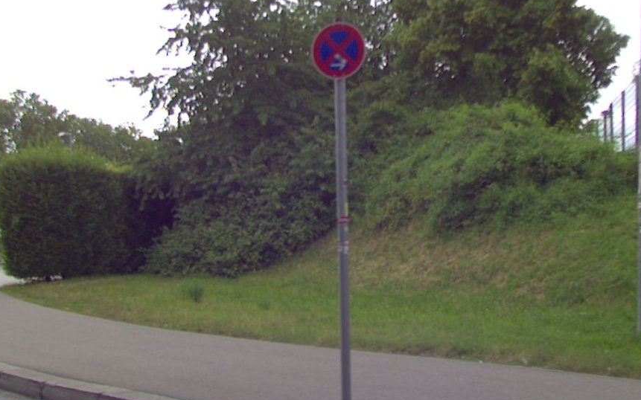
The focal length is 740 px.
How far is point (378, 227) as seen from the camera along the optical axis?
68.1 ft

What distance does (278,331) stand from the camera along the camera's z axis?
10.5 m

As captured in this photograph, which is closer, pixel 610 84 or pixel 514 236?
pixel 514 236

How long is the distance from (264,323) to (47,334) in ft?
11.1

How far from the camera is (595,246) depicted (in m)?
12.9

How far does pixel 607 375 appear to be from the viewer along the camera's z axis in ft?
23.0

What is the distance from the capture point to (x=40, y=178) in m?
21.4

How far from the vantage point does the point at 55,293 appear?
19.2 m

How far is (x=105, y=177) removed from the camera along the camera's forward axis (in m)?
24.7

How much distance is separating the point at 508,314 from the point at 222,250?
1262 centimetres

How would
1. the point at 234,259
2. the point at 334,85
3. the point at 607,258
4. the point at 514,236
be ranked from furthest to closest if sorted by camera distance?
the point at 234,259, the point at 514,236, the point at 607,258, the point at 334,85

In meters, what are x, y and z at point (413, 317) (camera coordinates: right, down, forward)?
(1.53, 1.89, 12.29)

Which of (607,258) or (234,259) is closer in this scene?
(607,258)

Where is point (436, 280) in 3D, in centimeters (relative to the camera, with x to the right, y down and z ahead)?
(237, 162, 1533)

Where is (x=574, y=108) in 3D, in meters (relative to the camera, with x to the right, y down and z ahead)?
(8.48, -2.94, 25.61)

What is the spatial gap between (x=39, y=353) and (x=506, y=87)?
20095mm

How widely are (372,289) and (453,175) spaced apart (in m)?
3.09

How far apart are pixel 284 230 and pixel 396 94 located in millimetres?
6570

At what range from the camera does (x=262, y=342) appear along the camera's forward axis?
974 cm

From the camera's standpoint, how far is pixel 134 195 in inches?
1024

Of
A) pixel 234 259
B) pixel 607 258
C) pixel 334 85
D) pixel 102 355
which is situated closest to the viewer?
pixel 334 85

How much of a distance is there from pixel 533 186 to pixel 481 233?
1.43 meters

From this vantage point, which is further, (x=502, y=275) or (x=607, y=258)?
(x=502, y=275)
